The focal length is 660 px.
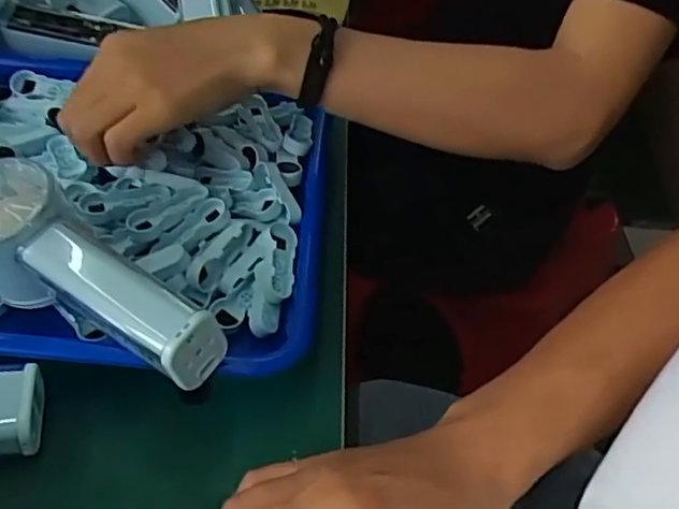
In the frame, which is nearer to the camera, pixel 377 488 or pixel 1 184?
pixel 377 488

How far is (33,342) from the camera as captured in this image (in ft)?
1.036

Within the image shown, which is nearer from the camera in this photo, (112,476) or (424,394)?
(112,476)

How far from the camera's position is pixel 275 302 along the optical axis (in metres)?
0.360

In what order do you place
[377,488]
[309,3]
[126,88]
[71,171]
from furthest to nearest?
[309,3] → [71,171] → [126,88] → [377,488]

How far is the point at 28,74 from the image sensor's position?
45.9 centimetres

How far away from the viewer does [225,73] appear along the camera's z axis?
36.7 centimetres

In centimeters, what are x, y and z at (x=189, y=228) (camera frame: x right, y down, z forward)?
(-8.5, -1.5, 37.7)

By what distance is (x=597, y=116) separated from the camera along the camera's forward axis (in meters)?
0.399

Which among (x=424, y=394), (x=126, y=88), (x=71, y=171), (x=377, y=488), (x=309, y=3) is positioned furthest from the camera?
(x=309, y=3)

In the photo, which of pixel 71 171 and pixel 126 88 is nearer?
pixel 126 88

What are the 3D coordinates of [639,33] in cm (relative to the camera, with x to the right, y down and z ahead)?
(17.8, -13.1, 38.8)

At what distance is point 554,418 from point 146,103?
25.9 centimetres

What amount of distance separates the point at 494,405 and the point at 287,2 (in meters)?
0.430

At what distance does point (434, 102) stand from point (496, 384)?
0.169m

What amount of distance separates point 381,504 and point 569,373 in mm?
113

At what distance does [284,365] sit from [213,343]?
0.137 ft

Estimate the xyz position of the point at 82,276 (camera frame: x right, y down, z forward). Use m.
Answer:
(-0.114, 0.010, 0.298)

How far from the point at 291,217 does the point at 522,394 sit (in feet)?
0.554

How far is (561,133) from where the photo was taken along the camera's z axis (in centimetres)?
40.1

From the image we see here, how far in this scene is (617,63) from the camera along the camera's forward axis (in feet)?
1.278

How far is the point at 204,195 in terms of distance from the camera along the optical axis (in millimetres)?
388

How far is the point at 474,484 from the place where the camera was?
0.267 m
